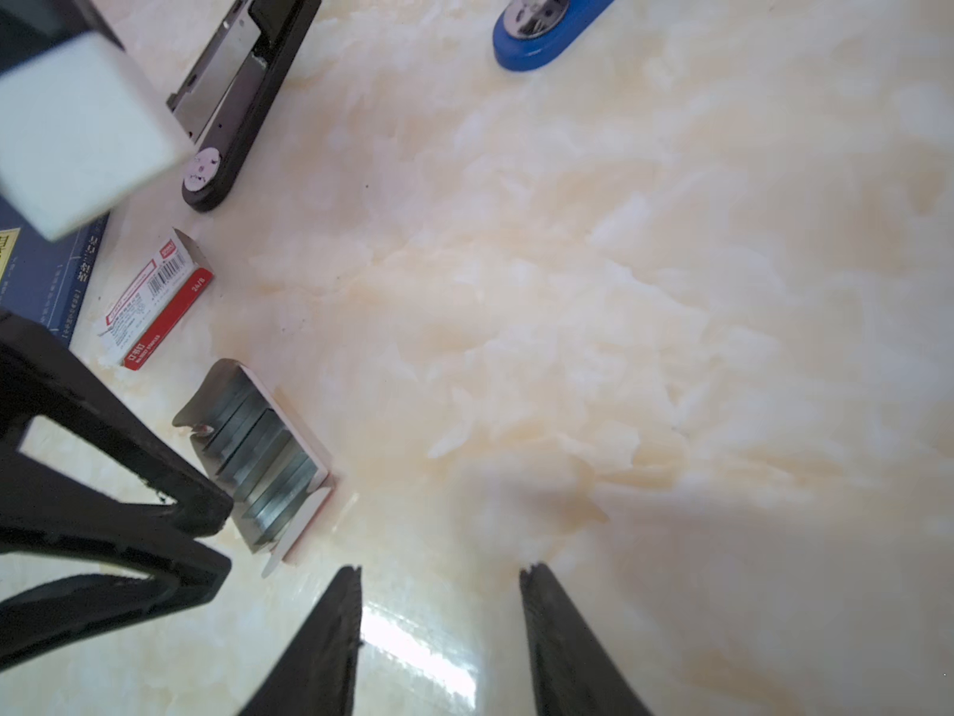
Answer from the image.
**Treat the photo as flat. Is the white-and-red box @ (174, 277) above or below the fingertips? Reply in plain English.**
In the photo, the white-and-red box @ (174, 277) is above the fingertips.

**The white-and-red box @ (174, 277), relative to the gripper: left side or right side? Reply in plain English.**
The white-and-red box is positioned to the gripper's left.

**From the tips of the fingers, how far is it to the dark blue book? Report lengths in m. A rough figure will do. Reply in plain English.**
From the fingertips, the distance to the dark blue book comes to 0.36 metres.

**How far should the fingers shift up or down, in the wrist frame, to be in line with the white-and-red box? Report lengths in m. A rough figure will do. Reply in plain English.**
In the gripper frame, the vertical correction needed to align with the white-and-red box is 0.03 metres up.

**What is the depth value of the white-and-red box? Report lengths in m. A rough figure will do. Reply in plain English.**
The white-and-red box sits 0.22 metres from the camera.

